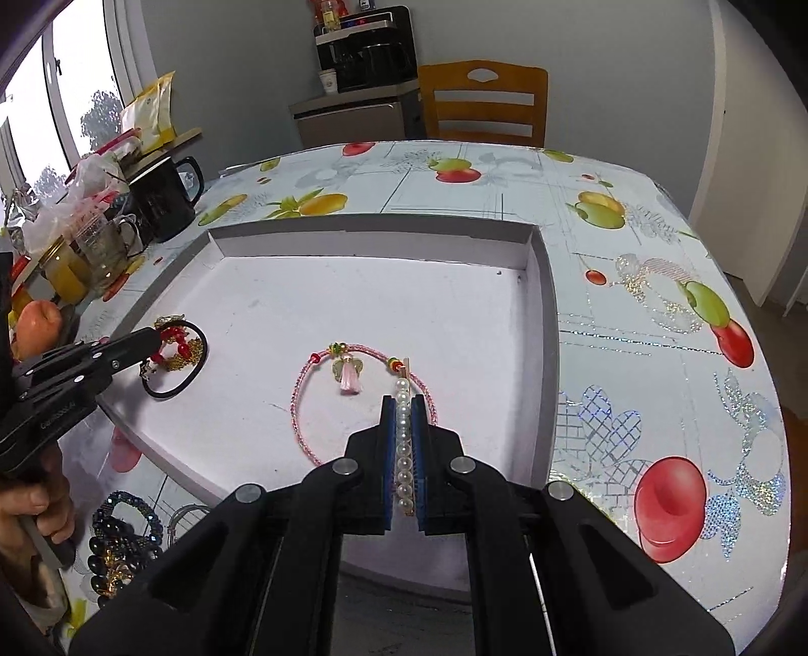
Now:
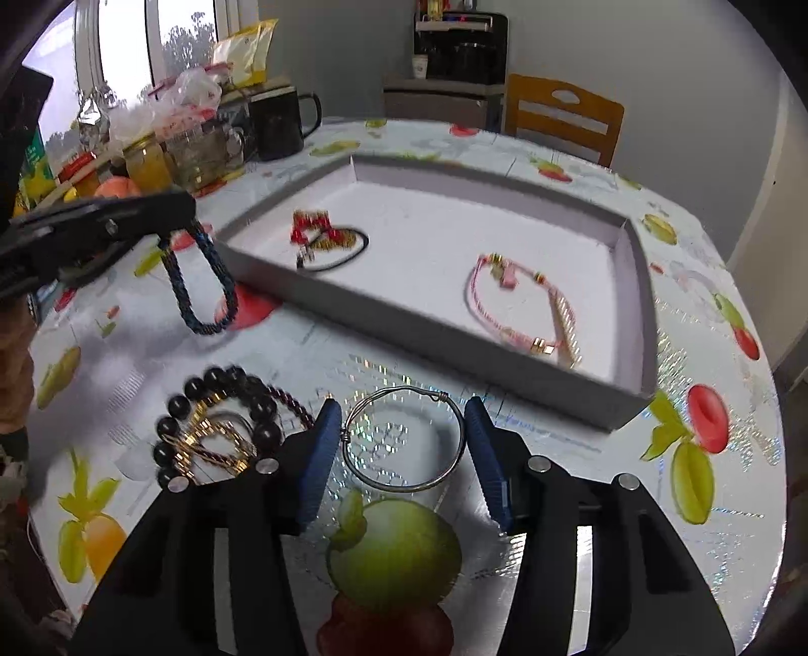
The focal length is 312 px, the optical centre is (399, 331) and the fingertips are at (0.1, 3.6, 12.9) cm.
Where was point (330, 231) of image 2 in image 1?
[181, 344]
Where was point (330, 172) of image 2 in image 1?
[192, 257]
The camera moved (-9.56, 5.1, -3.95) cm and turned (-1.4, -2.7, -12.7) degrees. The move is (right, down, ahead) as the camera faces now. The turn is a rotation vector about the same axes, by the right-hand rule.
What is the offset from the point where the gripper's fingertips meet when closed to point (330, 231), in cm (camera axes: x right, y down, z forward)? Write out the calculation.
In image 1: (181, 344)
Lens distortion: too large to triangulate
Depth ≈ 24.0 cm
Right of the camera ≈ -5.7 cm
Down from the camera ≈ -8.1 cm
Offset = (right, down, depth) − fingertips = (-5.7, -8.1, 24.0) − (0.1, 3.6, 12.9) = (-5.8, -11.7, 11.1) cm
Between the fingers? no
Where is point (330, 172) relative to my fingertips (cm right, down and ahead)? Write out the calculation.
In image 1: (192, 257)
Lens distortion: too large to triangulate
Depth ≈ 28.8 cm
Right of the camera ≈ -7.2 cm
Down from the camera ≈ -16.5 cm
Offset = (right, down, depth) − fingertips = (-7.2, -16.5, 28.8) − (0.1, 3.6, 12.9) = (-7.3, -20.1, 15.9) cm
Between the fingers? no
